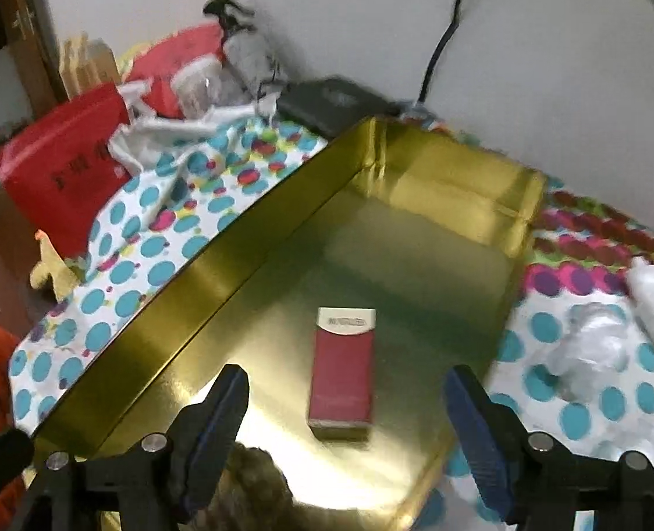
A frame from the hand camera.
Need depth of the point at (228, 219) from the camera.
0.283 meters
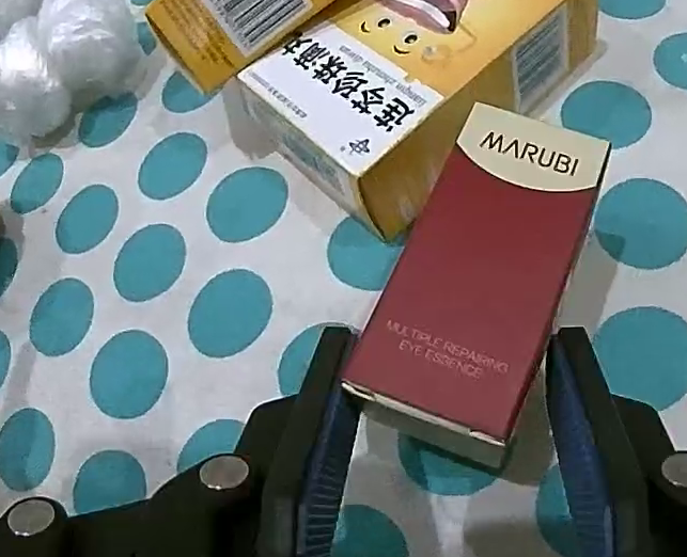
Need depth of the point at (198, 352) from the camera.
0.164 meters
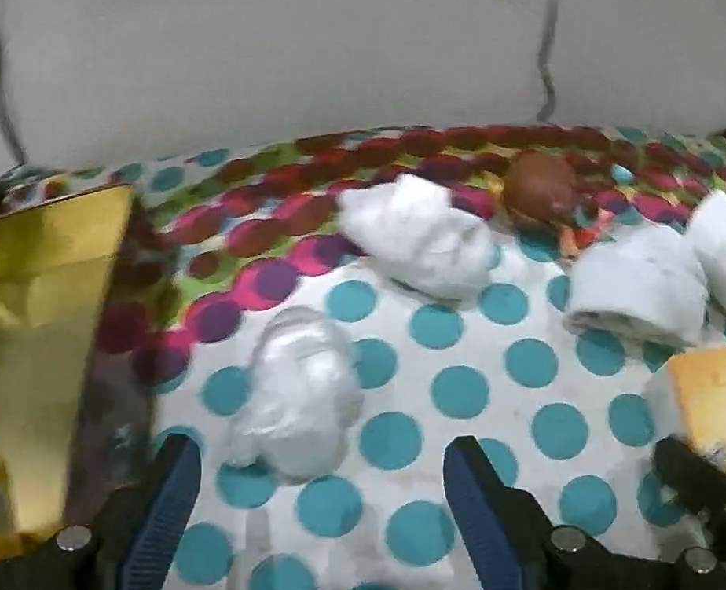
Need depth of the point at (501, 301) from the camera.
0.216 meters
